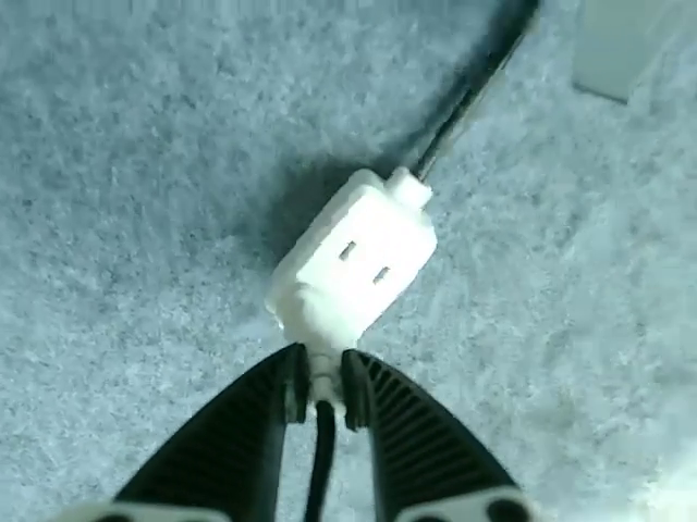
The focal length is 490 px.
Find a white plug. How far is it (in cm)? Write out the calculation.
Location: (368, 241)
Endpoints: (286, 337), (422, 182)
Span in the image = sqrt((422 - 286)**2 + (337 - 182)**2) = 206 px
True span ~ 5.3 cm
Depth = focal length * true span / span in the image = 490 * 5.3 / 206 = 12.6 cm
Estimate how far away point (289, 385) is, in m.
0.107
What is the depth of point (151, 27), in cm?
12.4
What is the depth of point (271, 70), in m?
0.126
